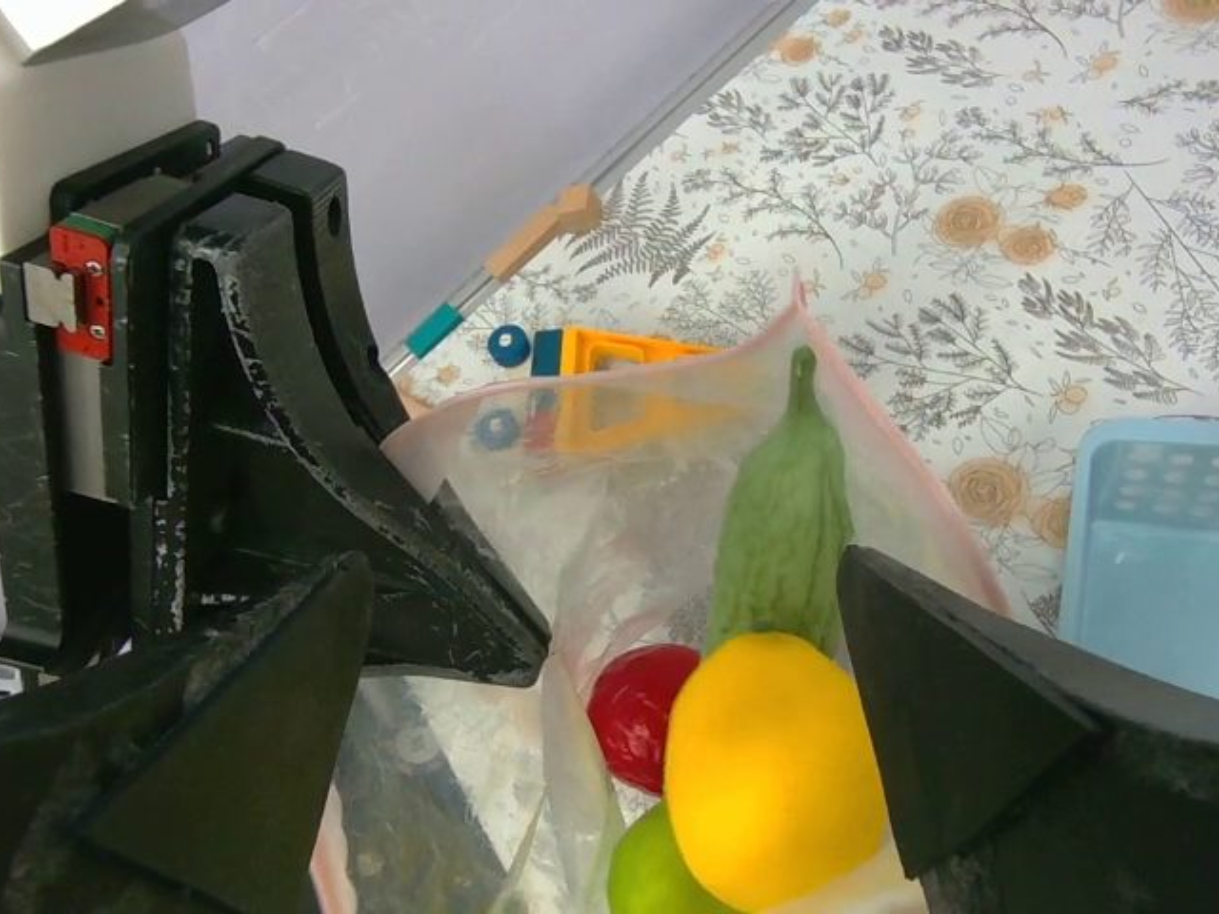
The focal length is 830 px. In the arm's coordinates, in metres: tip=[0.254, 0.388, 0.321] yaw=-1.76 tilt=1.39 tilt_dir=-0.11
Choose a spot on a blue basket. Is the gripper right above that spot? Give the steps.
Blue basket: at (1214, 598)
Going straight down, the gripper lands at: (872, 786)
Gap right in the image ≈ 0.165 m
Gap up in the image ≈ 0.070 m
Image right, in the arm's axes = (cos(yaw), sin(yaw)) = (cos(-1.76), sin(-1.76)) = (-0.188, -0.982)
Image up, in the arm's axes = (-sin(yaw), cos(yaw)) = (0.982, -0.188)
Move = gap right × image right + gap up × image up = 0.165 × (-0.188, -0.982) + 0.070 × (0.982, -0.188) = (0.038, -0.175) m
Target = tip + move = (0.254, 0.388) + (0.038, -0.175) = (0.292, 0.213) m
Length of the move = √(0.038² + (-0.175)²) = 0.179 m
Lined up (within 0.02 m)? 0.179 ≥ 0.02, so no
